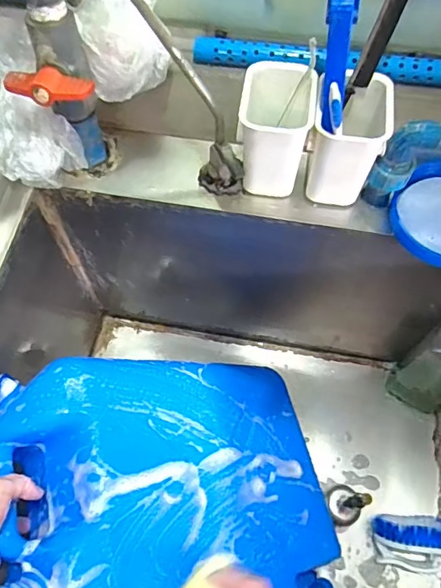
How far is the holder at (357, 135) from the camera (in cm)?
52.1
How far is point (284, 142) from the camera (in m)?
0.495
